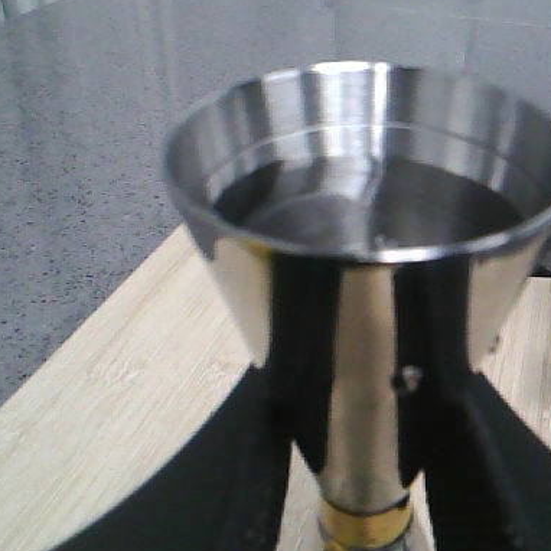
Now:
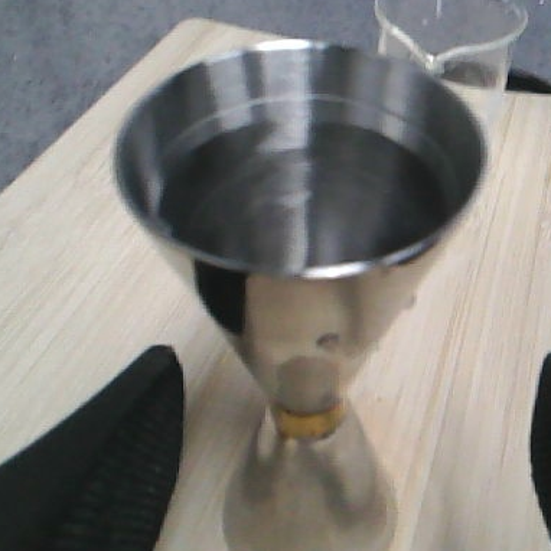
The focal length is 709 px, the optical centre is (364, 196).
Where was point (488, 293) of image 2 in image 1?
hidden
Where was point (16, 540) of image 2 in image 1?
on the gripper
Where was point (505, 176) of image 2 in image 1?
[504, 363]
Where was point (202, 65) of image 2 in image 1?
moved
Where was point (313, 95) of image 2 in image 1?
moved
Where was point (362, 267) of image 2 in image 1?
moved
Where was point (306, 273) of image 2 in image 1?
moved
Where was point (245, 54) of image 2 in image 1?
moved
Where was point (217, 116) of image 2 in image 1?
moved
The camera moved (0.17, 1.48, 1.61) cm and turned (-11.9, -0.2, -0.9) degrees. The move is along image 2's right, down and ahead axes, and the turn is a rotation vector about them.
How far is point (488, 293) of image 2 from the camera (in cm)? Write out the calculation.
Match in image 1: hidden, so can't triangulate
Depth ≈ 22.4 cm
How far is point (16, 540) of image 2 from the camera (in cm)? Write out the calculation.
Match in image 1: it moves with the camera, so can't triangulate
Depth ≈ 6.4 cm
